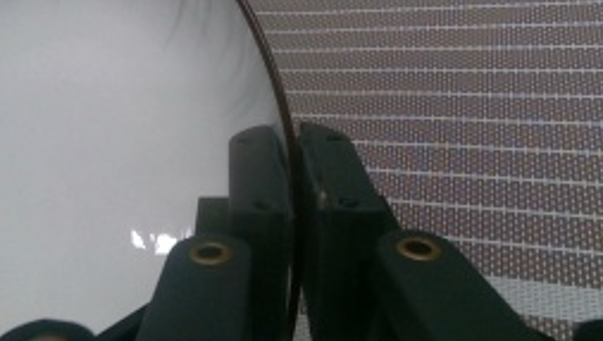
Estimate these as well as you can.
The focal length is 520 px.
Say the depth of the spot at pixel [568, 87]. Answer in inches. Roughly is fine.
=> Approx. 9 in.
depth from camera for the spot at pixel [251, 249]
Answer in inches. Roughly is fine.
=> Approx. 3 in.
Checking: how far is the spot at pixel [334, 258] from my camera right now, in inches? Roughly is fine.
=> Approx. 3 in.
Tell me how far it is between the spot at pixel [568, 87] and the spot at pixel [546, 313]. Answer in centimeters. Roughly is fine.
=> Approx. 9 cm.
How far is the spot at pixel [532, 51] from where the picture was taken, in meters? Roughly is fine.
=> Approx. 0.23 m.
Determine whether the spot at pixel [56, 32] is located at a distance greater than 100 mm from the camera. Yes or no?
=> Yes.
